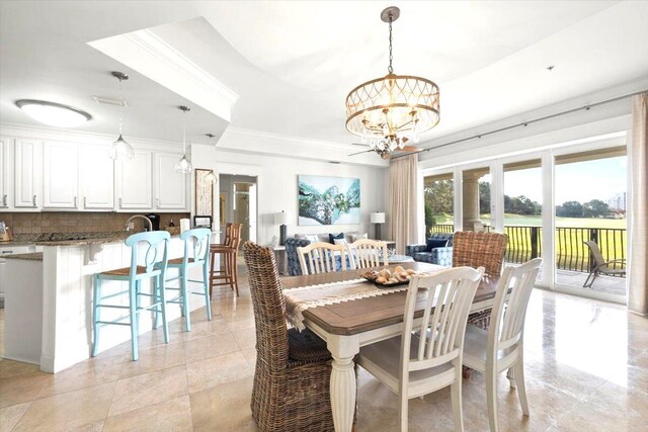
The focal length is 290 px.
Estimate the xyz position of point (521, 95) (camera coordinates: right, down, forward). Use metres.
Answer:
(2.73, -1.66, 3.94)

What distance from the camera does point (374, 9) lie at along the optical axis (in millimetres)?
2092

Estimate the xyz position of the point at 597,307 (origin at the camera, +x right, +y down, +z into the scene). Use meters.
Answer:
(3.47, 1.16, 3.63)

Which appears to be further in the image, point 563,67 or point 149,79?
point 563,67

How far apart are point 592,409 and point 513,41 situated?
2720 mm

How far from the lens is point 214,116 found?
359 cm

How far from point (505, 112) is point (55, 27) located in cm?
545

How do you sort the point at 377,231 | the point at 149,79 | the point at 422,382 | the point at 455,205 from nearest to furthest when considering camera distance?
1. the point at 422,382
2. the point at 149,79
3. the point at 455,205
4. the point at 377,231

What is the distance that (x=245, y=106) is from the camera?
418 cm

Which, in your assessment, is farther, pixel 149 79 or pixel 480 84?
pixel 480 84

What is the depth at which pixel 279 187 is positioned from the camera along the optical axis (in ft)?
20.7

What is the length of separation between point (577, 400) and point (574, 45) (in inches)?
123

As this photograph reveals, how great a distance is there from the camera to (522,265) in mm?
1464

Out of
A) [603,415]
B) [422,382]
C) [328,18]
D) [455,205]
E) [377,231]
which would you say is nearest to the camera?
[422,382]

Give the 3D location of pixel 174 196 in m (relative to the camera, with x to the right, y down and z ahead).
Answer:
(-2.53, -0.33, 4.85)

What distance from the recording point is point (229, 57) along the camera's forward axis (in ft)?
9.31

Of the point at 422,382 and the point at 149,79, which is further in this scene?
the point at 149,79

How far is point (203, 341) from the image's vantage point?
8.84ft

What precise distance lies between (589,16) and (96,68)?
397cm

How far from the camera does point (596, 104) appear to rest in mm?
3844

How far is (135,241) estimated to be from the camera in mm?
2223

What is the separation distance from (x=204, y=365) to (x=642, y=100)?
549 centimetres

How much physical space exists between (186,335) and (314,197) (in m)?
4.29
